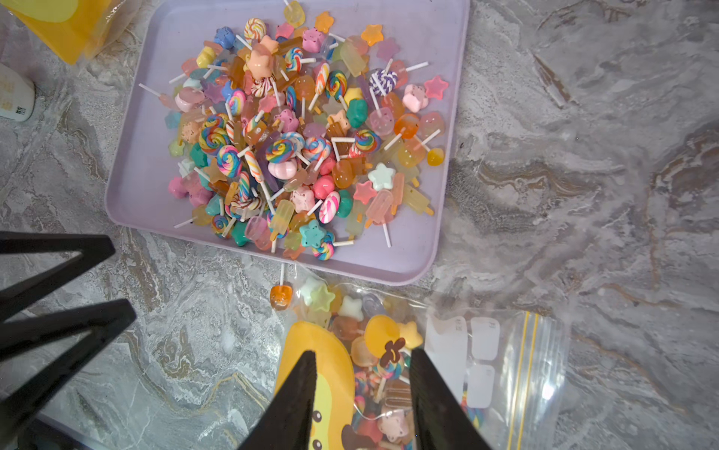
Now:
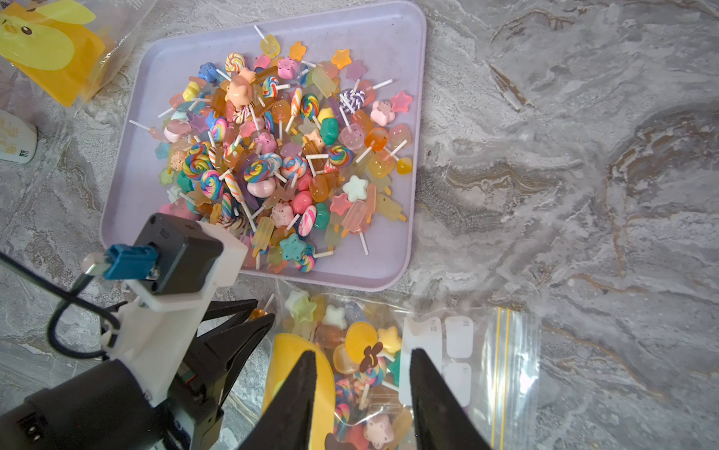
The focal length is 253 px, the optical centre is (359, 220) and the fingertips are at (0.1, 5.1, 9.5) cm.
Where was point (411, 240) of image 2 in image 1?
[439, 235]
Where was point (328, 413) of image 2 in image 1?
[348, 404]
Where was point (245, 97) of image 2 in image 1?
[267, 68]
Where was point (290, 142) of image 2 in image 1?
[313, 122]
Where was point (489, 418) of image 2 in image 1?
[507, 421]
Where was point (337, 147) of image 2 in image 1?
[364, 132]
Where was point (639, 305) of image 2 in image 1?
[670, 319]
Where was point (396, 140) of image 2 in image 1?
[428, 128]
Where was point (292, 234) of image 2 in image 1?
[312, 220]
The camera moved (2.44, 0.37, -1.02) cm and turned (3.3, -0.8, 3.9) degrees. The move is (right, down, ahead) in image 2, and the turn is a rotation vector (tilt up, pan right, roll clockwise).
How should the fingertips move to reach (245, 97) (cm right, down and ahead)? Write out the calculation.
In image 1: (267, 68)
Lens distortion: small
With the camera's turn undone = (267, 68) rotated by (-3.3, 0.8, -3.9) degrees = (265, 94)
Parallax in x = 265 - 245 = 20 px
Pixels from centre = 265 - 359 = -94 px
Depth = (focal length * move right - pixels from centre * move ahead) / parallax = (253 * 2.44 - (-94) * (-1.02)) / 20 = (617.32 - 95.88) / 20 = 521.44 / 20 = 26.1 cm
Right of the camera ~ -11.8 cm
Down from the camera ~ -11.9 cm
Offset = (right, down, depth) - fingertips = (-11.8, -11.9, 26.1) - (0.1, 5.1, 9.5) = (-11.9, -17.0, 16.6) cm
Would the fingertips close on that exact spot? no
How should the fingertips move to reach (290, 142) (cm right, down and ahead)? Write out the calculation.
In image 1: (313, 122)
Lens distortion: small
With the camera's turn undone = (313, 122) rotated by (-3.3, 0.8, -3.9) degrees = (312, 142)
Parallax in x = 312 - 290 = 22 px
Pixels from centre = 312 - 359 = -47 px
Depth = (focal length * move right - pixels from centre * move ahead) / parallax = (253 * 2.44 - (-47) * (-1.02)) / 22 = (617.32 - 47.94) / 22 = 569.38 / 22 = 25.9 cm
Right of the camera ~ -7.1 cm
Down from the camera ~ -7.5 cm
Offset = (right, down, depth) - fingertips = (-7.1, -7.5, 25.9) - (0.1, 5.1, 9.5) = (-7.2, -12.6, 16.4) cm
Would the fingertips close on that exact spot? no
